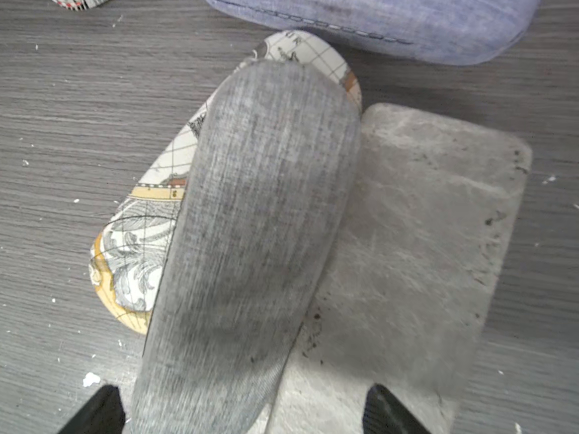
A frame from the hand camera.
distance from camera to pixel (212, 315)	11 cm
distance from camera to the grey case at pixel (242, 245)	11 cm
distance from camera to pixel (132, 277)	14 cm
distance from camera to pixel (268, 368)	12 cm
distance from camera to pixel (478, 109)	17 cm
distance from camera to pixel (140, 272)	14 cm
